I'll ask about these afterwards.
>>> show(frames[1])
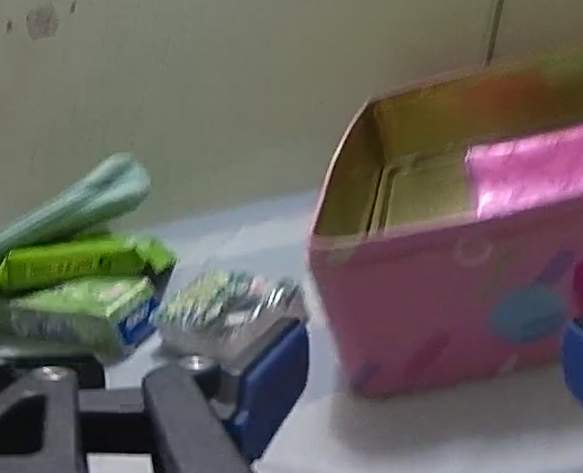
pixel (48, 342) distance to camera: 436 millimeters
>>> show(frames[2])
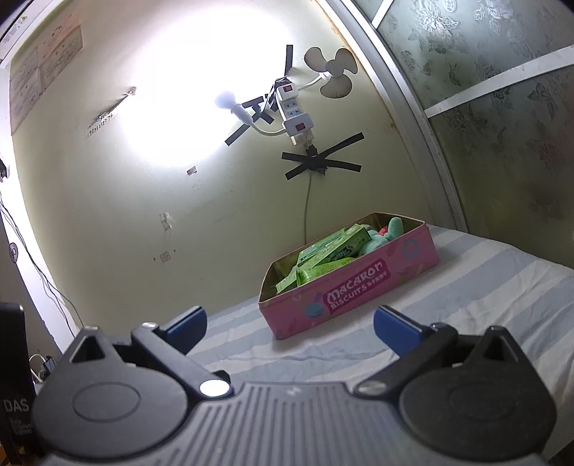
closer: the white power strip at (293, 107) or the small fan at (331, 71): The small fan
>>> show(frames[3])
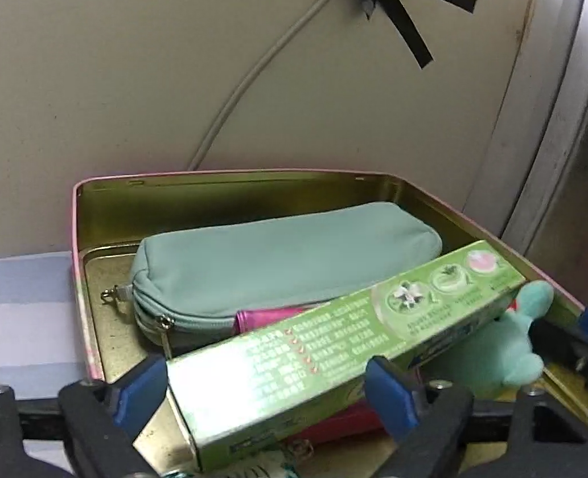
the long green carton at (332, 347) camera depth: 170 millimeters
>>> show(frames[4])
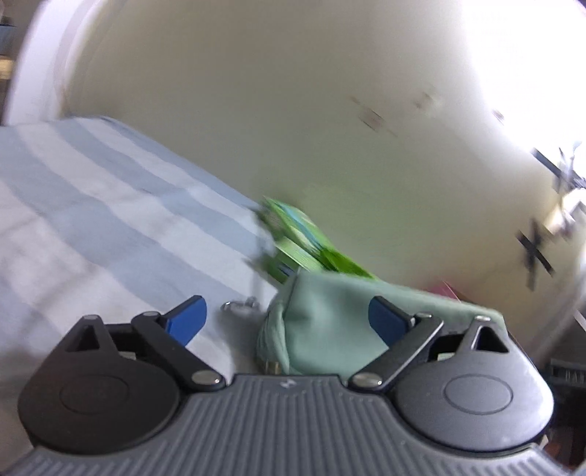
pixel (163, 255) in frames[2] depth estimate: 705 millimeters
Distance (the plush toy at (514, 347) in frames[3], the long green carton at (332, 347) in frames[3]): 123 millimeters
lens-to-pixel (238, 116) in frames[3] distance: 325 millimeters
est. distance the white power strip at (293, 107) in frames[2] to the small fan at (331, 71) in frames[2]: 150 millimeters
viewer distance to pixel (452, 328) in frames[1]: 249 millimeters
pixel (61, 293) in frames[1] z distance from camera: 425 millimeters
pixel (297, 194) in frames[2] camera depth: 670 millimeters
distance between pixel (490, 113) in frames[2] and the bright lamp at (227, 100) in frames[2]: 573 millimeters
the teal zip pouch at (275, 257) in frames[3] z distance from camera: 275 millimeters
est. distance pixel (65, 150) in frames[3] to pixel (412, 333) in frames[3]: 257 millimeters
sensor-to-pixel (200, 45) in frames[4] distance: 338 millimeters
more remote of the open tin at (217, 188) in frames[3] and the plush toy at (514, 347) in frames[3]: The open tin
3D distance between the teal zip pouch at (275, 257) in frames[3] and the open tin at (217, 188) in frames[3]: 86 millimeters
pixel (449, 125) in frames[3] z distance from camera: 442 millimeters
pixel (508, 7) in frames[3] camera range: 389 millimeters
